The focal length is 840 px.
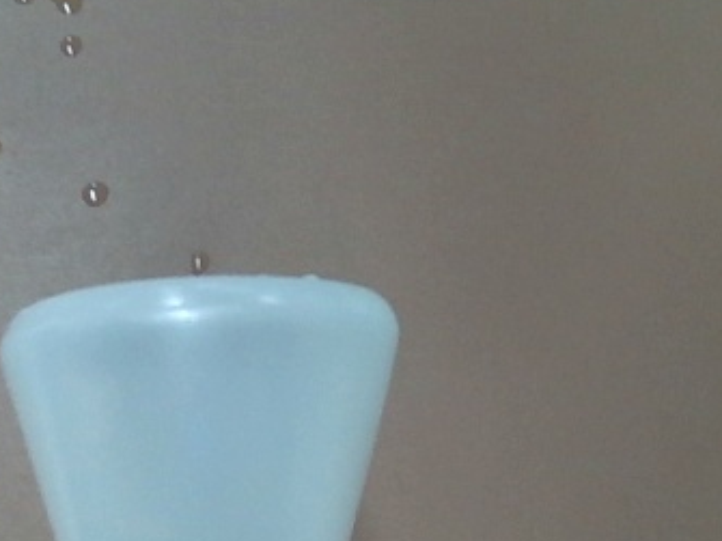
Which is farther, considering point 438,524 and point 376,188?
point 376,188

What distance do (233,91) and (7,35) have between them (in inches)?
4.01

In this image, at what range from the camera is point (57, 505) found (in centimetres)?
12.3

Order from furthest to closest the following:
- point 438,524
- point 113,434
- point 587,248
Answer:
1. point 587,248
2. point 438,524
3. point 113,434

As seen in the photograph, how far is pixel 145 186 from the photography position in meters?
0.352

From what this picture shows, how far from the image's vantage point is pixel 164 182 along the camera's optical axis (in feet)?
1.163

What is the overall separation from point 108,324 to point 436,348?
0.248 meters

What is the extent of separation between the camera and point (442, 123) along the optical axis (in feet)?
1.283

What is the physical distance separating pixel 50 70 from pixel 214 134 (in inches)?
3.03

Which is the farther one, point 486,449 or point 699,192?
point 699,192

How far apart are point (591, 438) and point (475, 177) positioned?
0.125 metres

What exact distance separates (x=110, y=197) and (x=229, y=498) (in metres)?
0.256

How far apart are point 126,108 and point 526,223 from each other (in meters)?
0.183

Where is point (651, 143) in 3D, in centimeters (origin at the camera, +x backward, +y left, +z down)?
(-41.0, -13.5, -5.8)

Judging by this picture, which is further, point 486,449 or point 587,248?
point 587,248

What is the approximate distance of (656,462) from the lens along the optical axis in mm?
359

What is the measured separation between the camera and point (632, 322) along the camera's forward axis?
0.378m

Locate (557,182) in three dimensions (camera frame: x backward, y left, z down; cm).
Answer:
(-39.3, -8.8, -3.9)

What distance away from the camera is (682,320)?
383 millimetres

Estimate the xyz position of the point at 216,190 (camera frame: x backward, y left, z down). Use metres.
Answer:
(-0.358, 0.062, -0.034)

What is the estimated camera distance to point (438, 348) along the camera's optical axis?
35.5 centimetres

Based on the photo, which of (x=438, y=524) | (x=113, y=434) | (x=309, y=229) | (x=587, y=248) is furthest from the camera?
(x=587, y=248)

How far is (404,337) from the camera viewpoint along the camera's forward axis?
353 mm
